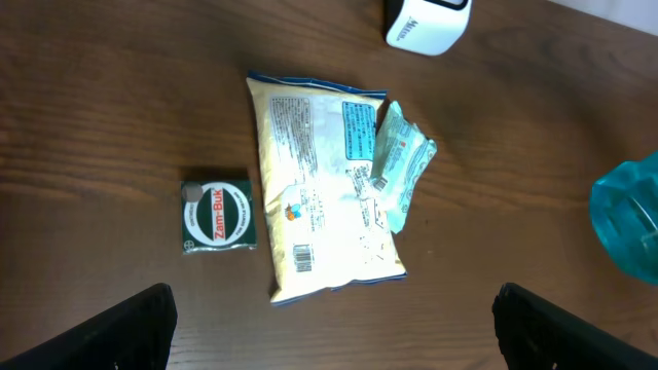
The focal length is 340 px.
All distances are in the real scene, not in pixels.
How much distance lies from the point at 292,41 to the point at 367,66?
0.307ft

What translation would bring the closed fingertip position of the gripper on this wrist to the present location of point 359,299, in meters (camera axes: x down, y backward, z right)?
(0.086, -0.255, 0.030)

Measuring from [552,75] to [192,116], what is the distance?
0.533 metres

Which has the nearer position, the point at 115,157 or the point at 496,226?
the point at 115,157

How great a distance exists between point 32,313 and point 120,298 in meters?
0.059

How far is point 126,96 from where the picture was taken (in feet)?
1.003

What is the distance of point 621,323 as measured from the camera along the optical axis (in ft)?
1.587

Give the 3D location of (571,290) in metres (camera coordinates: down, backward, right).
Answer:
(0.146, -0.459, 0.333)

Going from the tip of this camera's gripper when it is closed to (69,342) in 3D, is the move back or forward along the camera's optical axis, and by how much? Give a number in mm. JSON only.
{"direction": "back", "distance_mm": 35}

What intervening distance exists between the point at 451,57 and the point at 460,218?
0.220 metres

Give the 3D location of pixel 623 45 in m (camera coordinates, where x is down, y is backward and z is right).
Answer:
(-0.256, -0.604, 0.533)

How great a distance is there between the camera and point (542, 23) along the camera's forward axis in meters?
0.534

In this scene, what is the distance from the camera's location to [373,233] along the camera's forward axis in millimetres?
309

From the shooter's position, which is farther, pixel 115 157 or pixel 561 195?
pixel 561 195

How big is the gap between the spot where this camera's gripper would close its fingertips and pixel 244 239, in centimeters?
21.6

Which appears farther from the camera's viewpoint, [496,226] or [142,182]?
[496,226]

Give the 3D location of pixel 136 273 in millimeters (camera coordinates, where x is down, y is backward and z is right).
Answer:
(76, -285, -169)

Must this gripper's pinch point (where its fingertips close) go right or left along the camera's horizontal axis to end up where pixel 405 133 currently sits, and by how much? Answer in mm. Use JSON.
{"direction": "right", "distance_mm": 82}

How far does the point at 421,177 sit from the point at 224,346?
27.7 cm

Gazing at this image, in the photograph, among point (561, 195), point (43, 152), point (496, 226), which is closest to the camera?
point (43, 152)

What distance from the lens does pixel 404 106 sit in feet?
1.350

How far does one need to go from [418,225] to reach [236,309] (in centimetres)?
21.8

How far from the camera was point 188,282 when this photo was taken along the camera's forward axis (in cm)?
29.8

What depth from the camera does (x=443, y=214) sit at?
1.330ft

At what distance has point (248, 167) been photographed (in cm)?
33.3

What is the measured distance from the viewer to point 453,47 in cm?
45.6

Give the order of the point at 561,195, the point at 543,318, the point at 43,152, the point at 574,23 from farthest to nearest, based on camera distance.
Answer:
the point at 574,23 → the point at 561,195 → the point at 43,152 → the point at 543,318
